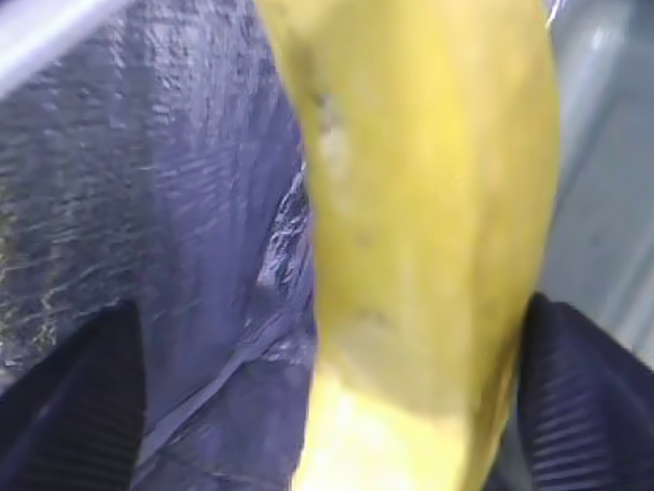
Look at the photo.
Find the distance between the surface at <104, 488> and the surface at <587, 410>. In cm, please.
6.4cm.
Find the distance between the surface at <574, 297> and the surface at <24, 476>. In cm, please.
22.3cm.
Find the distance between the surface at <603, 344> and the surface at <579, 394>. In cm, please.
0.8cm.
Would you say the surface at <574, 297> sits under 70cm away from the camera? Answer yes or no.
Yes.
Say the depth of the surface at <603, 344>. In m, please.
0.101m.
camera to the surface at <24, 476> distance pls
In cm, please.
8.0cm.
